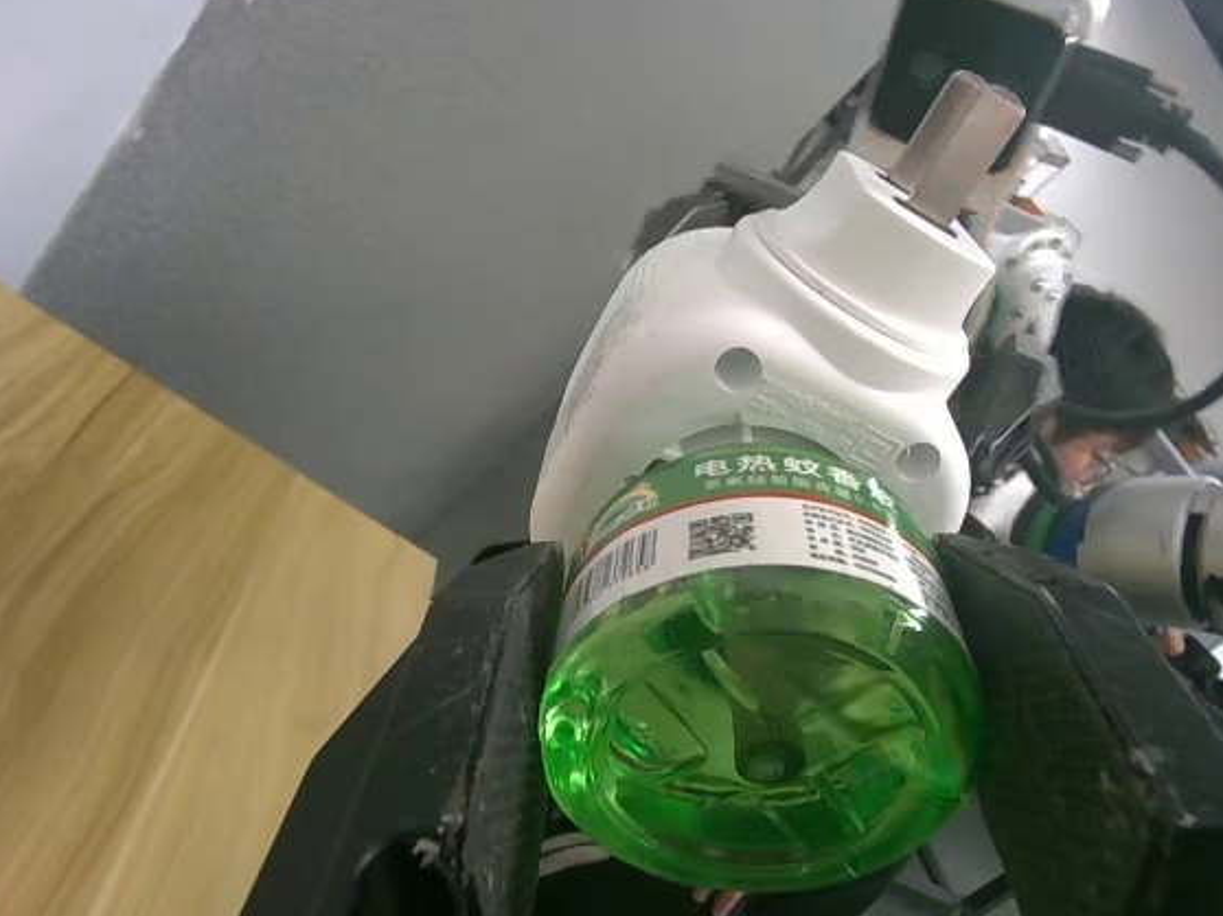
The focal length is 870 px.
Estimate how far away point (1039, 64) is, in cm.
18.9
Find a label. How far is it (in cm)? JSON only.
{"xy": [730, 507], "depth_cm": 8.3}
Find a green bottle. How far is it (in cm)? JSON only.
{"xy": [759, 724], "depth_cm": 8.2}
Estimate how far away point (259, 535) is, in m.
0.47
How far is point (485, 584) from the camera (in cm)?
8.4
